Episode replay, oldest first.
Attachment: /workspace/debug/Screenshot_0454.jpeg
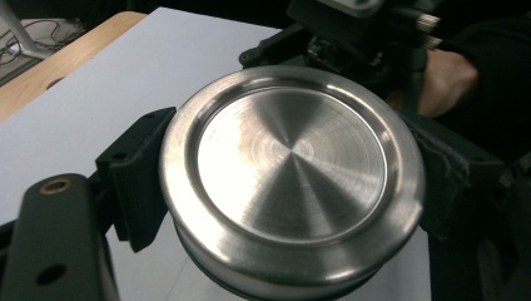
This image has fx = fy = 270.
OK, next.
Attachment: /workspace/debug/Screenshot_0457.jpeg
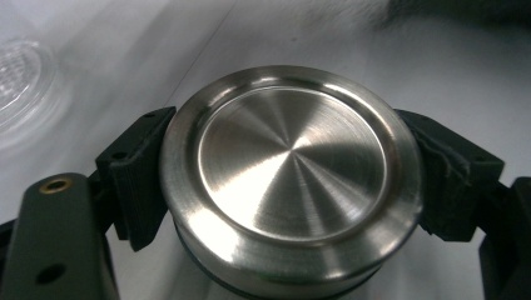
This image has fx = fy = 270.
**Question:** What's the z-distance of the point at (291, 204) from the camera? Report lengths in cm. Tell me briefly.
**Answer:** Estimated at 7.1 centimeters.

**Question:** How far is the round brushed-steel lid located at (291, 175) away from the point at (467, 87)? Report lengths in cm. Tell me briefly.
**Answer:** Roughly 12.9 centimeters.

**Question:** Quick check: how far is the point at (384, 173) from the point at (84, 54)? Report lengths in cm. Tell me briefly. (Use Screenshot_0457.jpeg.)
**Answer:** About 17.2 centimeters, straight-line.

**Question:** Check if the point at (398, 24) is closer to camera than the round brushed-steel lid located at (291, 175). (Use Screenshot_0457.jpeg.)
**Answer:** No.

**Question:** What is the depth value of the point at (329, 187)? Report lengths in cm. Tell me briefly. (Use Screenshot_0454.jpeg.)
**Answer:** The camera is 7.6 centimeters from the point at (329, 187).

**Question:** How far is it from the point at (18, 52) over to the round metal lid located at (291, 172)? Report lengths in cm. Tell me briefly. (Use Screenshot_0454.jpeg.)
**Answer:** My estimate is 167.8 centimeters.

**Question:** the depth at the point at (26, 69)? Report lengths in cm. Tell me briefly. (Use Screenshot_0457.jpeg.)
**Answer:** 15.0 centimeters.

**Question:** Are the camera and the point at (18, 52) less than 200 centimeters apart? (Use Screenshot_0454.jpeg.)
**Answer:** Yes.

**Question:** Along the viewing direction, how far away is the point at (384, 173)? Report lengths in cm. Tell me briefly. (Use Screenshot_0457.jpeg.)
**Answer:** About 7.6 centimeters.

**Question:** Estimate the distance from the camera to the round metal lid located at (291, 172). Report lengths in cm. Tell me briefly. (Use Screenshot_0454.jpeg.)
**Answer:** Maybe 7.8 centimeters.

